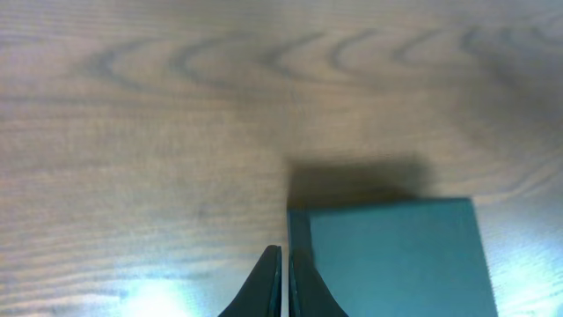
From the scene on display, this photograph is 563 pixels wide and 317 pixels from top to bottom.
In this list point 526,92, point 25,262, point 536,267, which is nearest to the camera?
point 25,262

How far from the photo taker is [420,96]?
16.75 inches

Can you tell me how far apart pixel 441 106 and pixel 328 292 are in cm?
45.0

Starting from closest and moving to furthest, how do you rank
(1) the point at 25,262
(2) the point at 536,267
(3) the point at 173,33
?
(1) the point at 25,262 → (3) the point at 173,33 → (2) the point at 536,267

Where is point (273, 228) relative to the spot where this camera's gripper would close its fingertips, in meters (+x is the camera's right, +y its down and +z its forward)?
(-0.012, 0.051, 0.254)

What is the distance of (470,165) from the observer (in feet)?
1.43

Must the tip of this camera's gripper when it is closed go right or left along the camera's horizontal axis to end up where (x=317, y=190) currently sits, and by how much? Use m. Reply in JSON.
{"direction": "right", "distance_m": 0.044}

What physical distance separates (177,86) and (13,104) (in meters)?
0.16

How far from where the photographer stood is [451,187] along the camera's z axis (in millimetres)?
424

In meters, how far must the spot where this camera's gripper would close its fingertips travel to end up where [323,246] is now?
0.19

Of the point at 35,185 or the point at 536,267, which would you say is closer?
the point at 35,185

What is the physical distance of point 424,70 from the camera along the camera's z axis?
0.43 metres

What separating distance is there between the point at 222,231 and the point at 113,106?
18.5cm

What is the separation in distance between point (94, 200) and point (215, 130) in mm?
148

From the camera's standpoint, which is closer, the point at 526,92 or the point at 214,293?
the point at 214,293

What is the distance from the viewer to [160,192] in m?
0.32

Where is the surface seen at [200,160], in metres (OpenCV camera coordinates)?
(-0.098, 0.002, 0.334)

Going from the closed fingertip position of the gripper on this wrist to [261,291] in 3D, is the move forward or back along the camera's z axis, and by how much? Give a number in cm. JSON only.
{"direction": "back", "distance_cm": 3.2}

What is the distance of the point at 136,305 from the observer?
30.3 cm

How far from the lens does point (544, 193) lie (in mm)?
471

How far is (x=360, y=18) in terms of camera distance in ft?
1.35

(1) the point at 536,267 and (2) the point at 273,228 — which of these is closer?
(2) the point at 273,228

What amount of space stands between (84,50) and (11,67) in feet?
0.23

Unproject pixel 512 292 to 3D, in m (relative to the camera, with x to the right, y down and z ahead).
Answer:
(0.351, 0.205, 0.434)

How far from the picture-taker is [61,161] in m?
0.30

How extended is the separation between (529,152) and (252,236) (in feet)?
1.56

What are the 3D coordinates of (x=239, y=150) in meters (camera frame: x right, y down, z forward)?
(-0.054, -0.011, 0.347)
